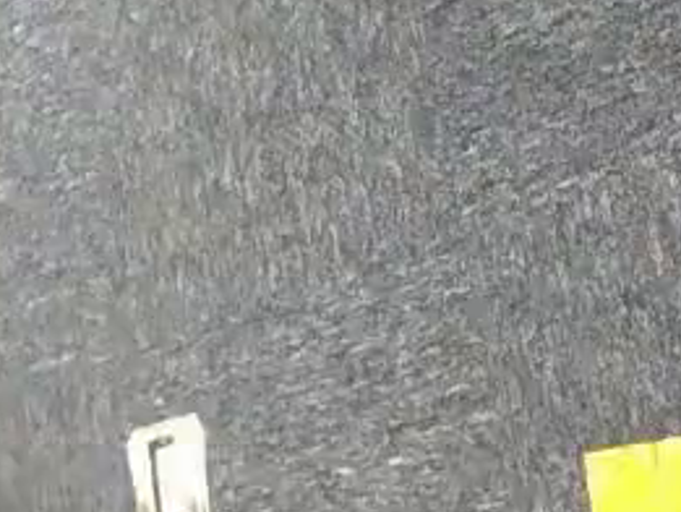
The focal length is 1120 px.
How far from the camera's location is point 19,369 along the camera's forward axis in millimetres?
1293

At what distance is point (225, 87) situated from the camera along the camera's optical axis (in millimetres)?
1024

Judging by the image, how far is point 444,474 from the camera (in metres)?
0.811

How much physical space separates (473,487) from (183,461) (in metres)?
0.349

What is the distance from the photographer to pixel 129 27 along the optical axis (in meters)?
1.149

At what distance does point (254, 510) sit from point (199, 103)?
14.56 inches

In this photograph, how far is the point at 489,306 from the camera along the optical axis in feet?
2.558

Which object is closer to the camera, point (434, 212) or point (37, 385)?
point (434, 212)

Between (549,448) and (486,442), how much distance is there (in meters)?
0.055

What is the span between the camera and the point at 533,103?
0.750 metres

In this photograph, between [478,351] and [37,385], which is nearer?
[478,351]

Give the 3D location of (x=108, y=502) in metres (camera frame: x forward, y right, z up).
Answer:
(1.145, -0.223, -0.241)

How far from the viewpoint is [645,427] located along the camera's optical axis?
2.224ft

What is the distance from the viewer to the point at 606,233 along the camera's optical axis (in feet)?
2.306

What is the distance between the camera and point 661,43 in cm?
67.0

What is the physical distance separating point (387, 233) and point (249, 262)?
0.174m

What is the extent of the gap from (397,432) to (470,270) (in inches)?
5.57

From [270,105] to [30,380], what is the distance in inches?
19.04

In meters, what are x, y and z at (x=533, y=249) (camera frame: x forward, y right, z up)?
(0.749, 0.132, 0.005)

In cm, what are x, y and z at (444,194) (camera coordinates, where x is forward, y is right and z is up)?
(81.4, 7.8, 4.5)
